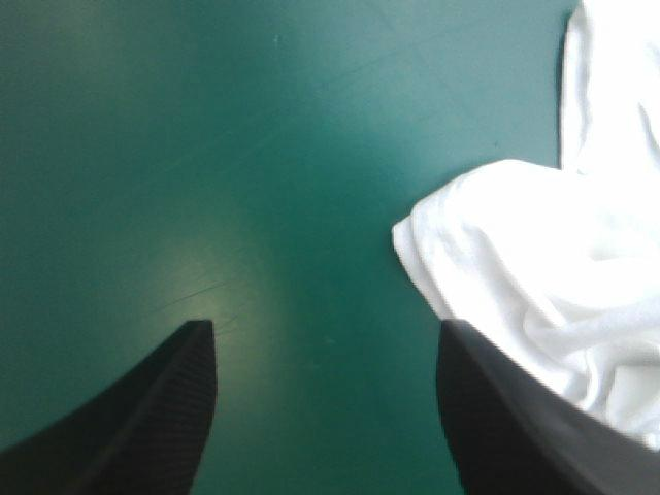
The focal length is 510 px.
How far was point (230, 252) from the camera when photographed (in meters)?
0.23

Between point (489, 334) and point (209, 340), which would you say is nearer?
point (209, 340)

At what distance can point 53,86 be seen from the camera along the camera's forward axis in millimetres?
228

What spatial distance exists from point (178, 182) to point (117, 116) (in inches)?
1.56

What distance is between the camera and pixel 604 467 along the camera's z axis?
6.4 centimetres

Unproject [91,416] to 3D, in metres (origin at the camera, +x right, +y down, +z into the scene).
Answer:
(-0.035, 0.029, 0.077)

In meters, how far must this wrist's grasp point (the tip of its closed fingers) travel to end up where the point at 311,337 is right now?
0.11

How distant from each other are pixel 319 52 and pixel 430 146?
61mm

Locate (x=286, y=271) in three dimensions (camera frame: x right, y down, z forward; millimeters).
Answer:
(-18, 22, 224)

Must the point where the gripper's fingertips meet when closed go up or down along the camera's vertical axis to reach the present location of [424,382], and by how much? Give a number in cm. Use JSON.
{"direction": "down", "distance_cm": 3.8}

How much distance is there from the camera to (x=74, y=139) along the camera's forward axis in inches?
9.01

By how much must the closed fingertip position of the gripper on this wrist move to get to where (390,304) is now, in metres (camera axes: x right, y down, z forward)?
(0.026, 0.004, 0.101)

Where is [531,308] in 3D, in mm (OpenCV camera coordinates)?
(83, 35, 207)

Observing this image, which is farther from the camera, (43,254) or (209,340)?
(43,254)

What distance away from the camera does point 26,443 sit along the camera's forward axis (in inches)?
2.77

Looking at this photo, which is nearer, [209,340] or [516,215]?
[209,340]

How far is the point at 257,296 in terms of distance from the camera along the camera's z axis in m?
0.23

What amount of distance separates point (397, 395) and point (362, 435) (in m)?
0.03

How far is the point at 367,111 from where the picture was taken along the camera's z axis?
0.700ft

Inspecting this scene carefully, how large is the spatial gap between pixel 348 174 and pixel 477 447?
138mm

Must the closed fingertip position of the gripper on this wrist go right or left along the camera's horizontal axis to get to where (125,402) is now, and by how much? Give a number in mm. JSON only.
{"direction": "left", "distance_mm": 33}

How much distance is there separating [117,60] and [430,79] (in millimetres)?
135

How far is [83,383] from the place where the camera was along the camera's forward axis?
24.0 centimetres

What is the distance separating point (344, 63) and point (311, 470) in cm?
18.1

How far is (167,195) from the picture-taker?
227 mm
